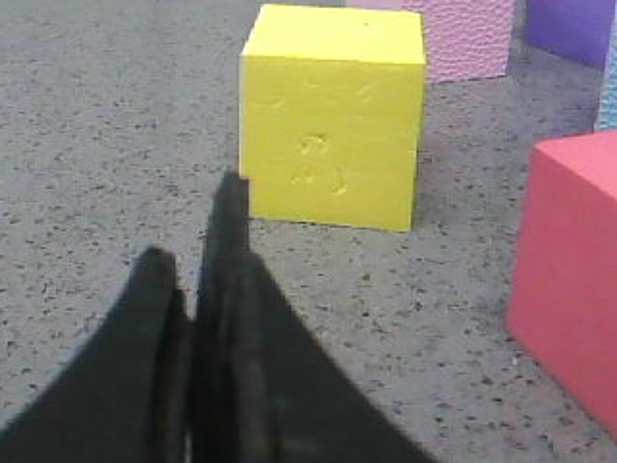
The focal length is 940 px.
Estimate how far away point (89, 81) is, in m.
0.459
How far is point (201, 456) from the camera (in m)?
0.105
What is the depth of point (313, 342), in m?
0.097
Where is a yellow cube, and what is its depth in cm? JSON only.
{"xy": [334, 114], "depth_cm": 31.3}
